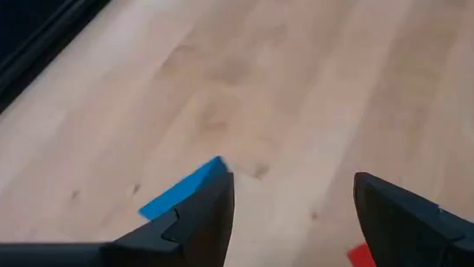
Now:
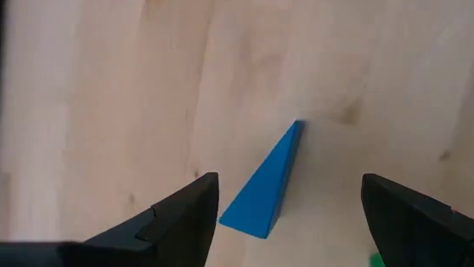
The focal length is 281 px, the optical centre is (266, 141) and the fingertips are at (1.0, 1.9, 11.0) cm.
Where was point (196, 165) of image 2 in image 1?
[139, 181]
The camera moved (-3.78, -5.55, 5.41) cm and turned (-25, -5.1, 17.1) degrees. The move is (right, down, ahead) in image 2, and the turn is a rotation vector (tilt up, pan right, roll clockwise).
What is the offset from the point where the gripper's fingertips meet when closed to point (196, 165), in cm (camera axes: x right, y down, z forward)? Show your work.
In image 1: (139, 181)
Lens distortion: small
Corrected for the turn = (139, 181) rotated by (25, 5.1, -17.1) degrees = (166, 90)
Parallax in y = 90 − 165 = -75 px
Pixels from centre = 90 − 141 = -51 px
Depth = (focal length × move down − pixels from centre × move ahead) ÷ parallax = (281 × (-5.55) − (-51) × 5.41) ÷ (-75) = (-1559.55 − (-275.91)) ÷ (-75) = -1283.64 ÷ (-75) = 17.1 cm
Right of the camera = (x − centre x) × depth ÷ focal length = (196 − 266) × 17.1 ÷ 281 = -4.3 cm
Down from the camera = (y − centre y) × depth ÷ focal length = (165 − 141) × 17.1 ÷ 281 = 1.5 cm
Offset = (right, down, depth) − fingertips = (-4.3, 1.5, 17.1) − (1.0, 1.9, 11.0) = (-5.3, -0.4, 6.1) cm
Between the fingers? no
